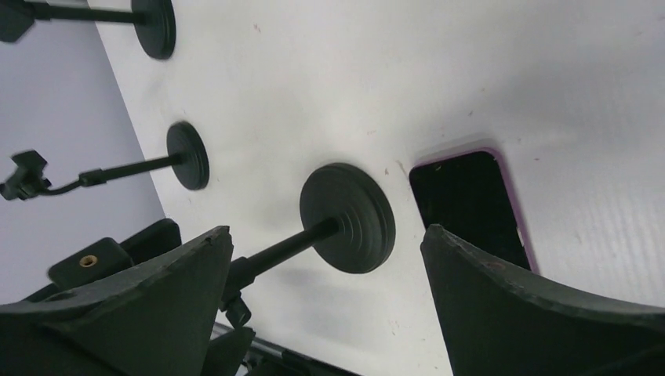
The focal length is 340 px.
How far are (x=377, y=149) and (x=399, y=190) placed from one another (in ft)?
0.131

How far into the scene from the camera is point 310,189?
1.124 feet

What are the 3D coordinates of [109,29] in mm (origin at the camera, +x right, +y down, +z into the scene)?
(-425, -307, 637)

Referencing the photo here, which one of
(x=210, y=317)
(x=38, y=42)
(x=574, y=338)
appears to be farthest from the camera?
(x=38, y=42)

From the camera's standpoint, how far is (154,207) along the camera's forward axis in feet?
2.489

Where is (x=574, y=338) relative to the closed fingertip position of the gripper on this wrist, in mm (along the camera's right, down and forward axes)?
(50, 12, -81)

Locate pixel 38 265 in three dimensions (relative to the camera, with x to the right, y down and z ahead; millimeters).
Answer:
(-544, 139, 620)

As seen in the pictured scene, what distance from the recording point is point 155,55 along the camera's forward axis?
0.502 m

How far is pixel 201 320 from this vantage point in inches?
3.85

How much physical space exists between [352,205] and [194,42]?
12.60 inches

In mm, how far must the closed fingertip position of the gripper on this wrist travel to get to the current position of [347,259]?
191

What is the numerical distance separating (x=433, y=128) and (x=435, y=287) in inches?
5.68

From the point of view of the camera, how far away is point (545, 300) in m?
0.076

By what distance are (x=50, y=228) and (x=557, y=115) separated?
80.8 centimetres

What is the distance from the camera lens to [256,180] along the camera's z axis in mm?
433

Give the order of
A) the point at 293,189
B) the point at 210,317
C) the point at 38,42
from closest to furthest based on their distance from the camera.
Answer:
the point at 210,317 → the point at 293,189 → the point at 38,42

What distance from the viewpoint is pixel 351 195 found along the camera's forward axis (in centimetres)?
30.4

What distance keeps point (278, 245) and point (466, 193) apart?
0.152 m

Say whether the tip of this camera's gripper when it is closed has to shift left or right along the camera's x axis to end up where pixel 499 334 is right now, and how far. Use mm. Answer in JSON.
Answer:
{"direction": "right", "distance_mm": 48}

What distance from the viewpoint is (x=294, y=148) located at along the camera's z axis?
0.364 meters

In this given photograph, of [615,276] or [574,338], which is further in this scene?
[615,276]

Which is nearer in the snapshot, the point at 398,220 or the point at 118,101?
the point at 398,220

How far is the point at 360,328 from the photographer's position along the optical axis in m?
0.376

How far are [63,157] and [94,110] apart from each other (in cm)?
11.4

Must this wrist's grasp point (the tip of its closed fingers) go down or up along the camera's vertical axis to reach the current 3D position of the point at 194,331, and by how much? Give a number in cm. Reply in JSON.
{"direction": "down", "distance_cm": 2.1}

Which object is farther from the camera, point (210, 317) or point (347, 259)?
point (347, 259)

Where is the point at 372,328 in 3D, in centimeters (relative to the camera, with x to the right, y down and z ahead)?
(4.2, 14.7, 36.0)
